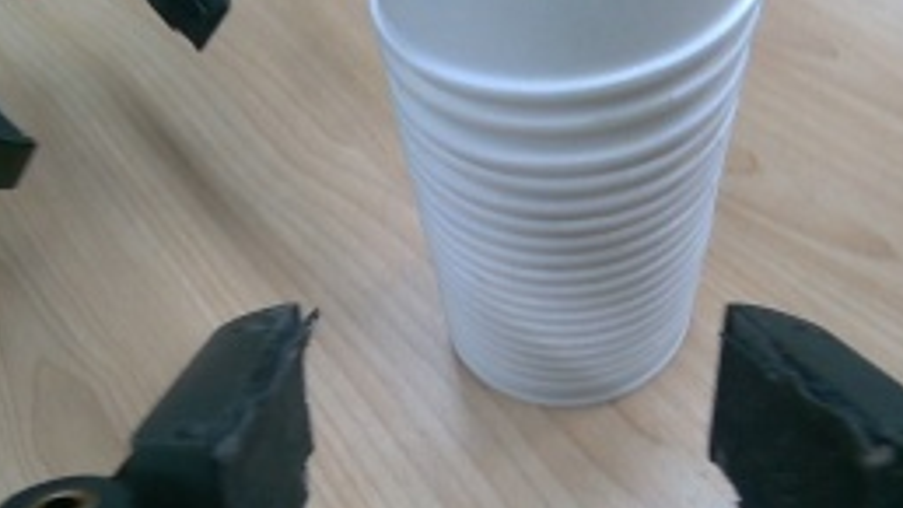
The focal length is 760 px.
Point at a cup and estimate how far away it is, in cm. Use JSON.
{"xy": [568, 8], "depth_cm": 11.4}
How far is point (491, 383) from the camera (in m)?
0.216
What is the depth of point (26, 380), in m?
0.243
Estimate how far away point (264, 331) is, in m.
0.090
